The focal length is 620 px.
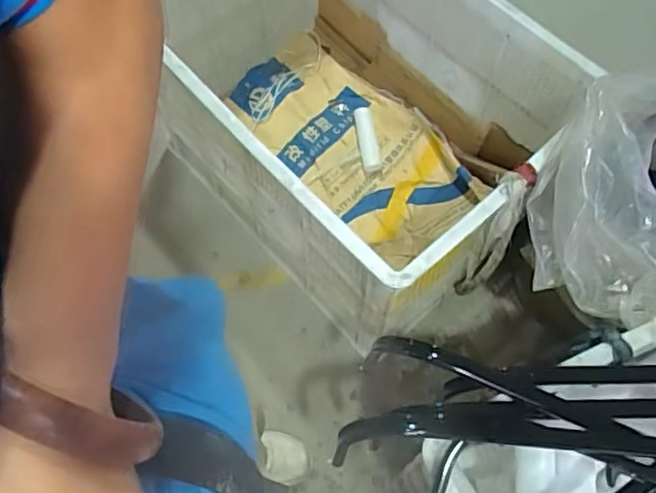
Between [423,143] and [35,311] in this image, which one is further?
[423,143]

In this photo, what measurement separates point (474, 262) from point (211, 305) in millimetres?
787

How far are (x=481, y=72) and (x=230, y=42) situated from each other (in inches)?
22.38

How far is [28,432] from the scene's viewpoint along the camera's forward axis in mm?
203

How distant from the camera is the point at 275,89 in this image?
1621mm

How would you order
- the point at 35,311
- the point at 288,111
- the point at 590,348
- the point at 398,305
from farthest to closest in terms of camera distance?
the point at 288,111 → the point at 398,305 → the point at 590,348 → the point at 35,311

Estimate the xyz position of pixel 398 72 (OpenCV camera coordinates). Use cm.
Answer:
(18.3, -45.9, 157.4)

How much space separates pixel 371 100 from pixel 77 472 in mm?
1479

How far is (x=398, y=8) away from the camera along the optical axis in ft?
4.685

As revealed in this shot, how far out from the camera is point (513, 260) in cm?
144.1

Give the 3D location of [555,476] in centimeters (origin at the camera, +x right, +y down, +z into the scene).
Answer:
(32.7, 32.7, 91.6)

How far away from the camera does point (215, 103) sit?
1.043 metres

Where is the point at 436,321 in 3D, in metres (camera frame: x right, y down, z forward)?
(0.242, 0.162, 1.398)

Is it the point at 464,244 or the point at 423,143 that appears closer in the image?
the point at 464,244

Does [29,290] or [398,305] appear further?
[398,305]

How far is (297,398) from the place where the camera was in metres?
1.305

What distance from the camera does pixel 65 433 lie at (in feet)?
0.673

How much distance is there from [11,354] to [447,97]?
1389 millimetres

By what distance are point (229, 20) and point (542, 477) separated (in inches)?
42.75

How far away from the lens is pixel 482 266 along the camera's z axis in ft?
3.816

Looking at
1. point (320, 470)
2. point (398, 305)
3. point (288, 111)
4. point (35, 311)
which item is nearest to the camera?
point (35, 311)

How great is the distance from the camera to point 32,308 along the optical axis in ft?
0.718

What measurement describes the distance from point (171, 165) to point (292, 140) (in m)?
0.326
